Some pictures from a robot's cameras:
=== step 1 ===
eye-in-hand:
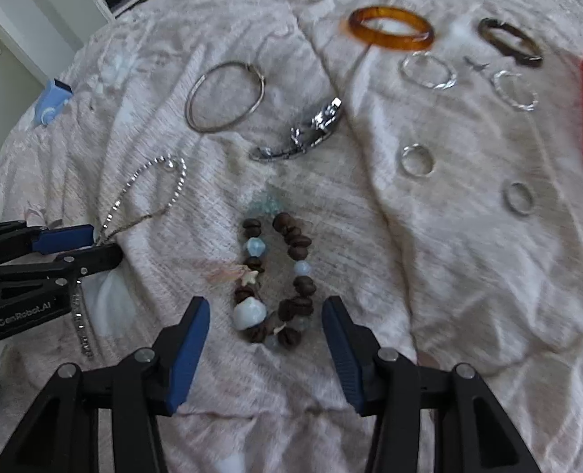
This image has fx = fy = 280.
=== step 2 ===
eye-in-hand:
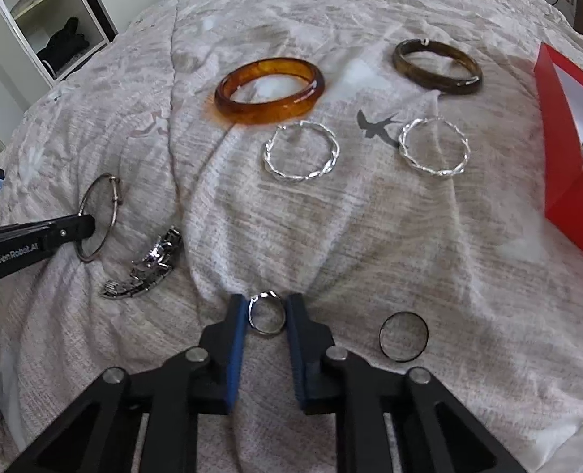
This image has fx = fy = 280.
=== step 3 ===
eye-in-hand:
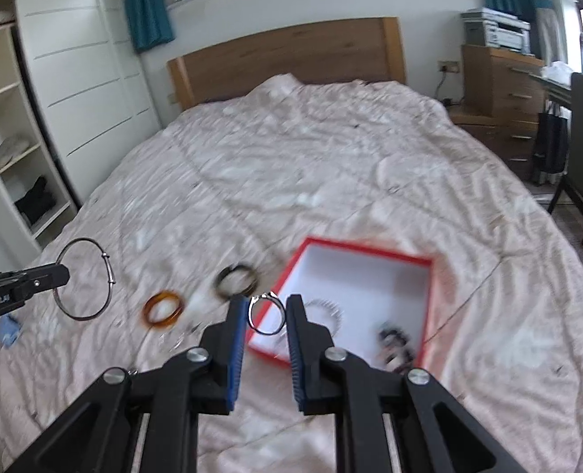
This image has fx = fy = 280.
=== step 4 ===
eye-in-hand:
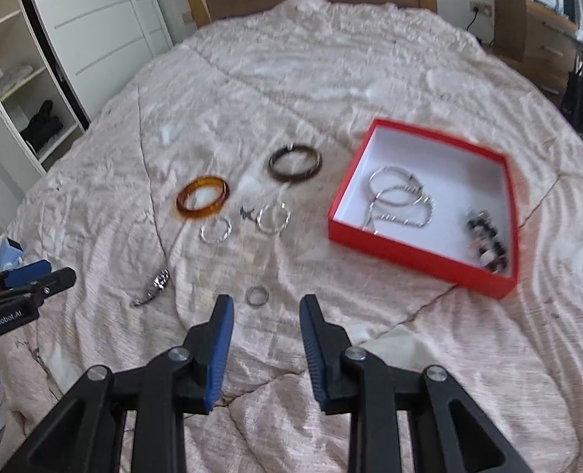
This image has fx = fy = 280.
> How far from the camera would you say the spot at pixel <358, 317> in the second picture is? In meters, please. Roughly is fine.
0.10
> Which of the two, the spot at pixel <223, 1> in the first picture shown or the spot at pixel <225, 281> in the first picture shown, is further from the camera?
spot at pixel <223, 1> in the first picture shown
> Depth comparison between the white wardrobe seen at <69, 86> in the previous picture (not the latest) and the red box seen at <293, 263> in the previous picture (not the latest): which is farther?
white wardrobe
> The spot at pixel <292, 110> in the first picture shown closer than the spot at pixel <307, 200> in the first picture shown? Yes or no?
No
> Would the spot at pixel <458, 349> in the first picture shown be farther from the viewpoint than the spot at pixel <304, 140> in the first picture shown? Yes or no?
No
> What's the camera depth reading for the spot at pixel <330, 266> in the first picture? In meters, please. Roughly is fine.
0.13
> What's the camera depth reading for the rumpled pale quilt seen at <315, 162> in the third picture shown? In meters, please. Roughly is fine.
0.75
